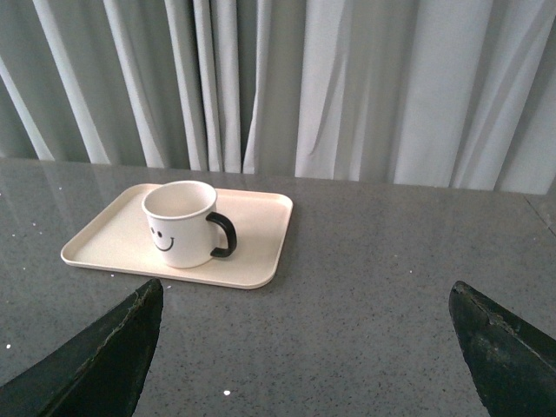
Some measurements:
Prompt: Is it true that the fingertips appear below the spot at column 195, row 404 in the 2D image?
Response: No.

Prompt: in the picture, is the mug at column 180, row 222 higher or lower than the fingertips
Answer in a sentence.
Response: The mug at column 180, row 222 is higher in the picture.

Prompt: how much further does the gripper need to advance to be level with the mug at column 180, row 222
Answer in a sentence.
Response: The forward offset of the mug at column 180, row 222 from the gripper's fingertips along the approach axis is 0.281 m.

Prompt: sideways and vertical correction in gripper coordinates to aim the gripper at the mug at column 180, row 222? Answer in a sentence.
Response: The in-plane displacement from the gripper axis to the mug at column 180, row 222 amounts to 0.128 m to the left and 0.151 m down.

